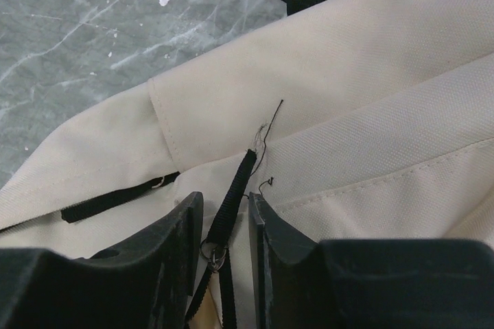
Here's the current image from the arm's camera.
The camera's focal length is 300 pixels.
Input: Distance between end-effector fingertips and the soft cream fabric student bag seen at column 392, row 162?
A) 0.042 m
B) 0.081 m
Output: B)
